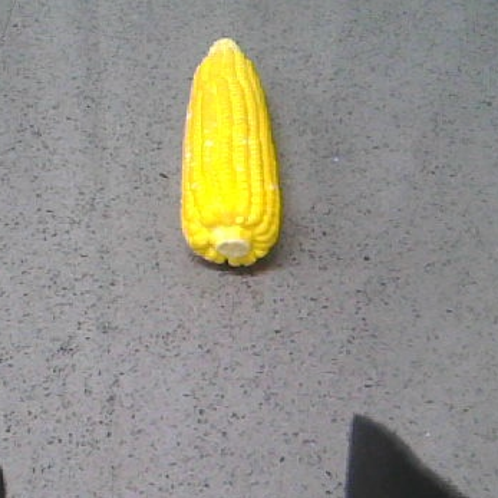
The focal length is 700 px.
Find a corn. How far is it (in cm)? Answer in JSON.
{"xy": [230, 175], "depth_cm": 35.5}
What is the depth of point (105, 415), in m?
0.317
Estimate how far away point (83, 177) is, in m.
0.414
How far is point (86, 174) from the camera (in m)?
0.415
